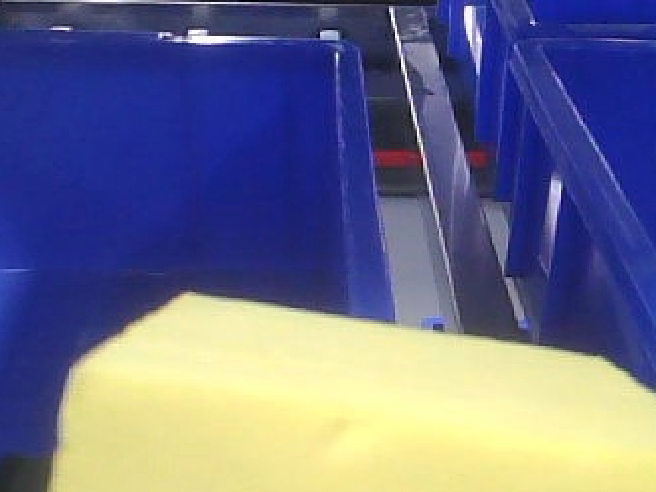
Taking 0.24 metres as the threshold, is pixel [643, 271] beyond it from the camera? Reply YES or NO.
YES
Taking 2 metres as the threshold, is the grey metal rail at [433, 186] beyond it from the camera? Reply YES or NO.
NO
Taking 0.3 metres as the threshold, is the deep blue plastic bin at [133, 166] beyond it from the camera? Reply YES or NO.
YES
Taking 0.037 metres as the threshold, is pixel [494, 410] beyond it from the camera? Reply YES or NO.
YES
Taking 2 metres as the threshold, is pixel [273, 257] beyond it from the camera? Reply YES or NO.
NO
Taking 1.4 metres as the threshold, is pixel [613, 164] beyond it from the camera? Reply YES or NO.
NO
